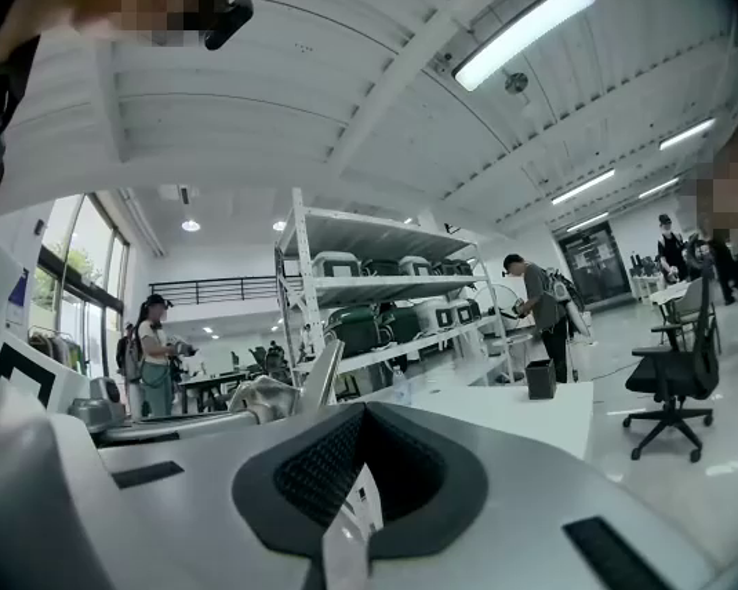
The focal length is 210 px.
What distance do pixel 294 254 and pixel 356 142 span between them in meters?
1.079

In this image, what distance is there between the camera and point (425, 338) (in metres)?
1.282

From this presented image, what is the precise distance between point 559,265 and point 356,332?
513.3 cm

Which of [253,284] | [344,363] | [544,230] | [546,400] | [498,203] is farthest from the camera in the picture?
[253,284]

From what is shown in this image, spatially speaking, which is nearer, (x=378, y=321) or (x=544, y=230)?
(x=378, y=321)

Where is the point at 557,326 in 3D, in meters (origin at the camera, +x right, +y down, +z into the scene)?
(1.932, 0.309, 1.677)

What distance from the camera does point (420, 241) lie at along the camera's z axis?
181.8 centimetres

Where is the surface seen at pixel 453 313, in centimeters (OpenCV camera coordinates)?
(70.6, 15.5, 166.6)

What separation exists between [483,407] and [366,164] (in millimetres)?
2357

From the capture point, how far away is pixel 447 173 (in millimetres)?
2367

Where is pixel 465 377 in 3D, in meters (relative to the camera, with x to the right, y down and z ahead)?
(0.786, 0.667, 1.534)

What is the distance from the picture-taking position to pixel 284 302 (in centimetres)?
143.4

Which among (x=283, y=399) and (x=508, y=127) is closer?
(x=283, y=399)

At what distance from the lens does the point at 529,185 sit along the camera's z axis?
8.912 feet

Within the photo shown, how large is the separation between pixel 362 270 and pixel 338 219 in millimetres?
405

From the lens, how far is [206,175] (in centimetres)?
153.6

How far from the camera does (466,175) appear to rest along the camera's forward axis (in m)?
2.454

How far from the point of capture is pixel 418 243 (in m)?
1.850

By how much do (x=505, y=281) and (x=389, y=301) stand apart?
11.619ft

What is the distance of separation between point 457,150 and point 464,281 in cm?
155.7

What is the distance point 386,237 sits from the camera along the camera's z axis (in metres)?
1.610

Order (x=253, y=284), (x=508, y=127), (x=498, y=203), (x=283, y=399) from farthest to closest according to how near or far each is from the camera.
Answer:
1. (x=253, y=284)
2. (x=498, y=203)
3. (x=508, y=127)
4. (x=283, y=399)

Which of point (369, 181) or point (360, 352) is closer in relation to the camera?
point (360, 352)
